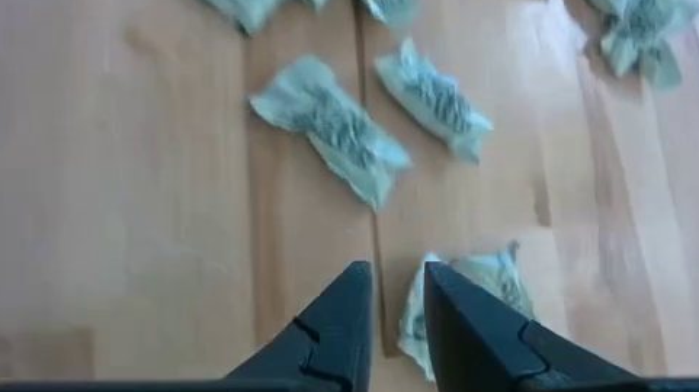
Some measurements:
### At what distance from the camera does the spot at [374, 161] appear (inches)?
Maybe 6.6 in.

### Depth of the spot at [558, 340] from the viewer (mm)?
70 mm, roughly.

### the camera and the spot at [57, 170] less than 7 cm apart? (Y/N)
N.

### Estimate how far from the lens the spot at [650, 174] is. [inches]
9.3 in or so.

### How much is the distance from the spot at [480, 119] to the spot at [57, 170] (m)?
It's about 0.148 m.

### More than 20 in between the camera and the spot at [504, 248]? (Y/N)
N.

